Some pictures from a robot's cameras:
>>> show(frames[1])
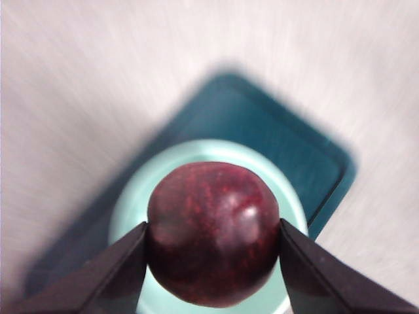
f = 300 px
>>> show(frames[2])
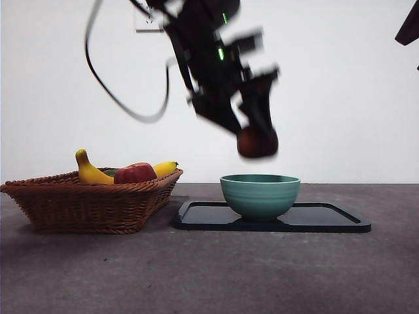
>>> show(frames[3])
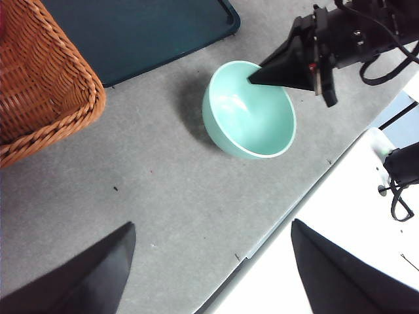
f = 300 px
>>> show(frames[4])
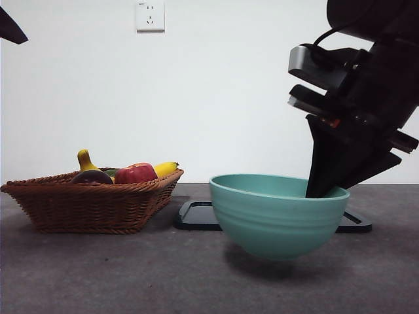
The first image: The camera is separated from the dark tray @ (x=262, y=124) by 28.0 cm.
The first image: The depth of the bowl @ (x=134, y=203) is 19.9 cm.
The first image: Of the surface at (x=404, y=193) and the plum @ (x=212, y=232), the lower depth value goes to the plum @ (x=212, y=232).
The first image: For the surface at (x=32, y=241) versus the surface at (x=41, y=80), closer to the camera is the surface at (x=32, y=241).
